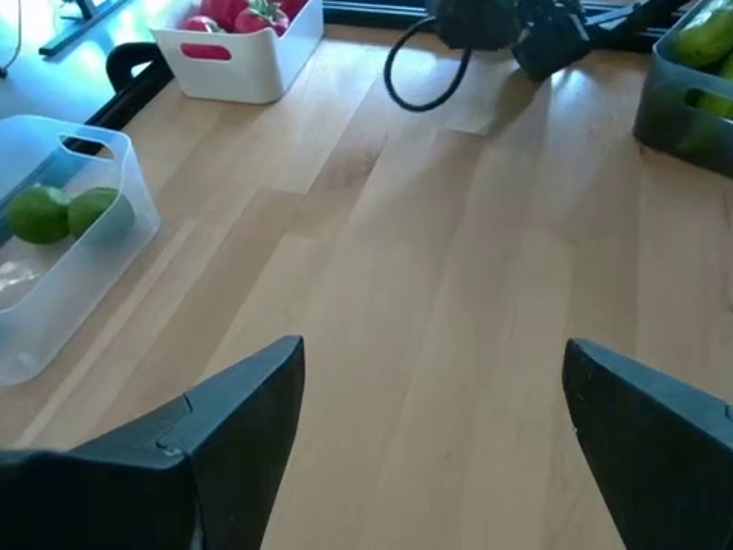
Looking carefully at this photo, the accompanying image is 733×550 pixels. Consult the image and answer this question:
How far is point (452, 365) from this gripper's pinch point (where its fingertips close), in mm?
239

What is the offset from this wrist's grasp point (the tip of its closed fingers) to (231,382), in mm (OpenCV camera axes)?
(-36, -2, -25)

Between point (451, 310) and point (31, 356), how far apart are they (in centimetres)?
30.0

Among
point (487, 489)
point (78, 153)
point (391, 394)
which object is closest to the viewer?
point (487, 489)

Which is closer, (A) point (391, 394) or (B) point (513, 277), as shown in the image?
(A) point (391, 394)

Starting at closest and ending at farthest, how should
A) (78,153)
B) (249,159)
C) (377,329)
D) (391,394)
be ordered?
(391,394) < (377,329) < (78,153) < (249,159)

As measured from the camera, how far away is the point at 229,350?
36.2cm

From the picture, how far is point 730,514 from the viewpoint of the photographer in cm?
6.0

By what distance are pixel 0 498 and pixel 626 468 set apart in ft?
0.28

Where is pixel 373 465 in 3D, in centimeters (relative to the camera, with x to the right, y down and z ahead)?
(0.4, 11.7, 30.3)

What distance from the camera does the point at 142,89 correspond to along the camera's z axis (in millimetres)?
579

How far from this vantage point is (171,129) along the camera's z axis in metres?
0.55

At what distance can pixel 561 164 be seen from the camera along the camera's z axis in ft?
1.51

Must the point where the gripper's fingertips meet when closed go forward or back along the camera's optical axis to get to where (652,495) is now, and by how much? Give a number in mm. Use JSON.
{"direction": "back", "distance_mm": 35}

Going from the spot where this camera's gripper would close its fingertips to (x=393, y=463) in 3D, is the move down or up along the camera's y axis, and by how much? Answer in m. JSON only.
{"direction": "down", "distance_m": 0.096}

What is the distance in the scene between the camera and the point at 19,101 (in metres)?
2.50

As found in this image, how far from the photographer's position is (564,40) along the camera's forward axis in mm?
472

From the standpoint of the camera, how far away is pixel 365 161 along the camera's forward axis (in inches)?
19.10

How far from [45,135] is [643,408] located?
50.6cm

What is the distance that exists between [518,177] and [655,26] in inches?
11.55

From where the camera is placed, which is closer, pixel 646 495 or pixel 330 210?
pixel 646 495

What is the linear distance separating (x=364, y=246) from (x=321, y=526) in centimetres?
21.5

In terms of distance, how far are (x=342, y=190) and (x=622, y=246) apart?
24.6 centimetres

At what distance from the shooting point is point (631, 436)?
0.08 m

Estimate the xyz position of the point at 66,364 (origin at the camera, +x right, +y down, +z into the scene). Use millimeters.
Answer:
(-220, 66, 365)

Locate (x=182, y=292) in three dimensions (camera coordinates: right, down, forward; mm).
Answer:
(-147, 14, 399)

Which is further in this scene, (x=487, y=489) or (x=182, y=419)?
(x=487, y=489)
